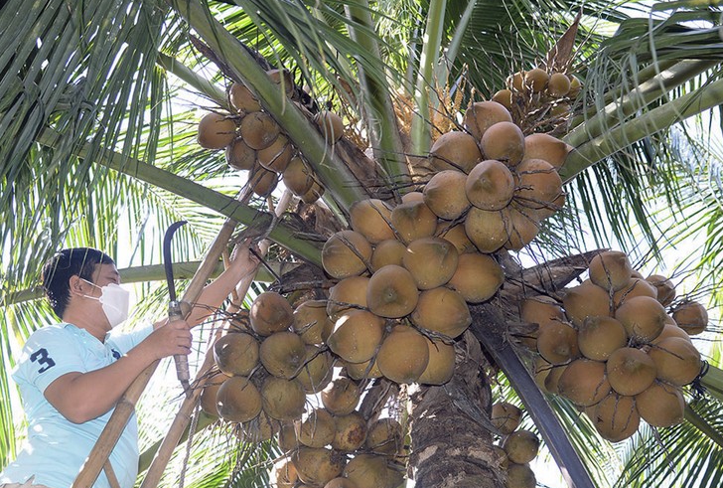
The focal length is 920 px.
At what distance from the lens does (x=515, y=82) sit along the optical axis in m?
2.75

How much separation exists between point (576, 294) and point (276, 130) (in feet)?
2.85

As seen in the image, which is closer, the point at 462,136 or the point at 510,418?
the point at 462,136

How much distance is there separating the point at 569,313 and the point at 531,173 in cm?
39

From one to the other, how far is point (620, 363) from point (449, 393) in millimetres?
437

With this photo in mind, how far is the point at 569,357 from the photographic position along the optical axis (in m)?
2.26

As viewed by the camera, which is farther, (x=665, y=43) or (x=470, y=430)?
(x=470, y=430)

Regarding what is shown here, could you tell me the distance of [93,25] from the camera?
73.9 inches

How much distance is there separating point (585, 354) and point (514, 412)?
1.81ft

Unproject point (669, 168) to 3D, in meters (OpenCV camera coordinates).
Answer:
(0.95, -0.23, 2.87)

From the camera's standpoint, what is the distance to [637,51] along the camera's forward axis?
6.45 ft

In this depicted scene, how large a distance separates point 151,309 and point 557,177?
2.71 metres

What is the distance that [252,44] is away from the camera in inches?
154

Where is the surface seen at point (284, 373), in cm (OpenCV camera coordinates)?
(-19, 31, 223)

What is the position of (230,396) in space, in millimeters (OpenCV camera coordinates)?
(-314, 366, 2214)

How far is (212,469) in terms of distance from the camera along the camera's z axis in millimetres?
3871

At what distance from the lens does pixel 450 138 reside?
215 cm

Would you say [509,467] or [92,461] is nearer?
[92,461]

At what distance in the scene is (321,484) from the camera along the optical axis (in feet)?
8.17

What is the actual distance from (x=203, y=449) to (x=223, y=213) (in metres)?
1.46

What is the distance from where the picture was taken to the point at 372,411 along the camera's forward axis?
8.41ft
